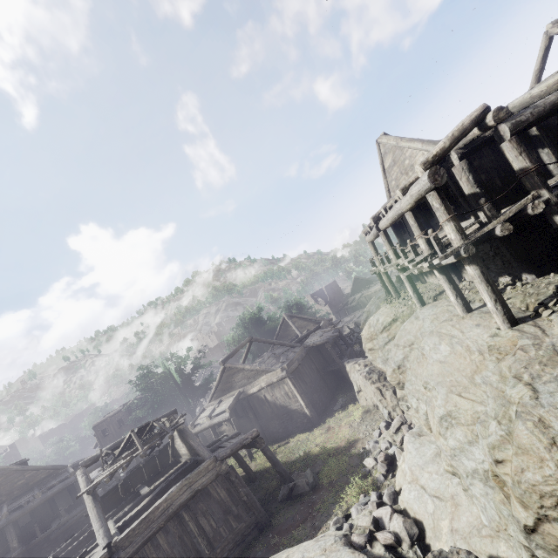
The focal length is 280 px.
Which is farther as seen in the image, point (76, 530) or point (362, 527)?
point (76, 530)

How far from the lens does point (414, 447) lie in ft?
32.0

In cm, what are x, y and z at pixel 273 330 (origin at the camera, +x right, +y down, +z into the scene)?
(-92, 845, 4544)

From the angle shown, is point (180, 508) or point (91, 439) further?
point (91, 439)

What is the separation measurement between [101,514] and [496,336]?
16378 mm

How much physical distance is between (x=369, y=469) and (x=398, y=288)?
590 inches

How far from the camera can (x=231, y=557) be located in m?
11.6

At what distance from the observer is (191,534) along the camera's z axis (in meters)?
11.4

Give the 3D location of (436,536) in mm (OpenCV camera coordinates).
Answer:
(4215, 6901, 7473)

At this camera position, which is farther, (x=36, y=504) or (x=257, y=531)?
(x=36, y=504)

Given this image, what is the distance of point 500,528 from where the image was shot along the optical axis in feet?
20.0

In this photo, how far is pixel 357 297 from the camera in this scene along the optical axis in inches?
2026

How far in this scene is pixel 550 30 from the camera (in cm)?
1359

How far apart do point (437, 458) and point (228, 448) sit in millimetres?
9222

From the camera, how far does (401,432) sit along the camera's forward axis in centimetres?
1271

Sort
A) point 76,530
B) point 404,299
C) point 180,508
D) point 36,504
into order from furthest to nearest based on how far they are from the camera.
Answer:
point 76,530, point 36,504, point 404,299, point 180,508

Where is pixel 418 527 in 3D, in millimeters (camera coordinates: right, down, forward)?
(3969, 7061, 7914)

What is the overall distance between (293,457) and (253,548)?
6377 mm

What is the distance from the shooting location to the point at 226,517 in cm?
1226

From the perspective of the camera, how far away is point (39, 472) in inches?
923

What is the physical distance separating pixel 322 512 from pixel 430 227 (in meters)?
13.8

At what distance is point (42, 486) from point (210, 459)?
786 inches

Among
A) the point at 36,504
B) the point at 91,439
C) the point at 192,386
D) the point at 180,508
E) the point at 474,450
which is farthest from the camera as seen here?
the point at 91,439
